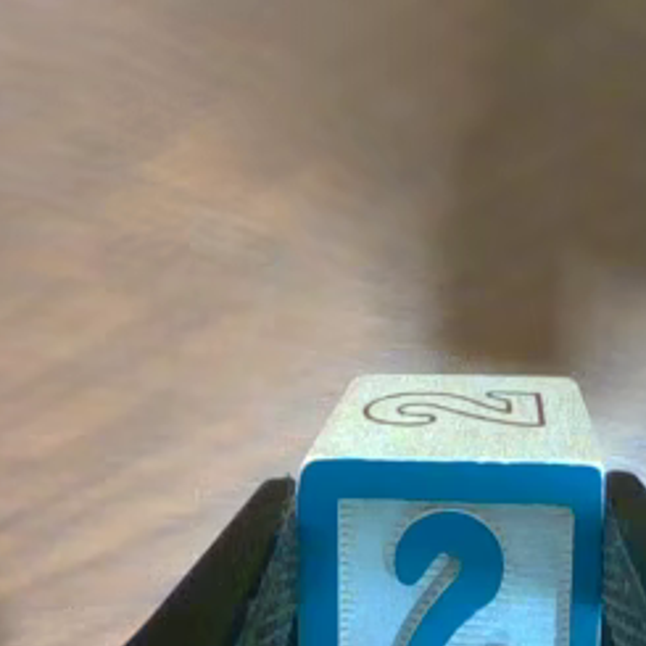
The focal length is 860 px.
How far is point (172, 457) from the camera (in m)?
0.151
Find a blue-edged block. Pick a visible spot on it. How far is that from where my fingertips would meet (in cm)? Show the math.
Where the fingertips would meet: at (433, 545), depth: about 9.5 cm
Blue-edged block: at (462, 449), depth: about 8.2 cm
Forward = object depth - fingertip depth = 8.2 - 9.5 = -1.3 cm
Right of the fingertips: about 0.3 cm
Down from the fingertips: about -1.4 cm
Straight-line distance = sqrt(forward^2 + right^2 + down^2) = sqrt((-1.3)^2 + 0.3^2 + (-1.4)^2) = 1.9 cm
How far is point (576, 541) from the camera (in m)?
0.080
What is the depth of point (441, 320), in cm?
13.8
